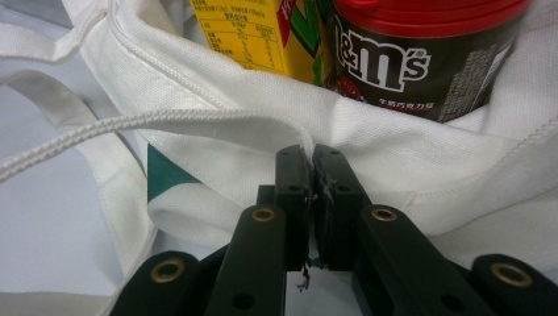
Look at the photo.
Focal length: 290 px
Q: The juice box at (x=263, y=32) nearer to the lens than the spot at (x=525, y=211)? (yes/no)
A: no
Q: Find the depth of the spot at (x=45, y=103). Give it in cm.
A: roughly 19.2 centimetres
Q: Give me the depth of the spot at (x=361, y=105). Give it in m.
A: roughly 0.097 metres
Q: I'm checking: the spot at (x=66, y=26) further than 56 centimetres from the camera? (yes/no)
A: no
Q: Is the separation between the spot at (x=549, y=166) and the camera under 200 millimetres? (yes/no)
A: yes
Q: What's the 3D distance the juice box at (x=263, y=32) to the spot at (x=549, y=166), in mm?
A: roughly 99 millimetres
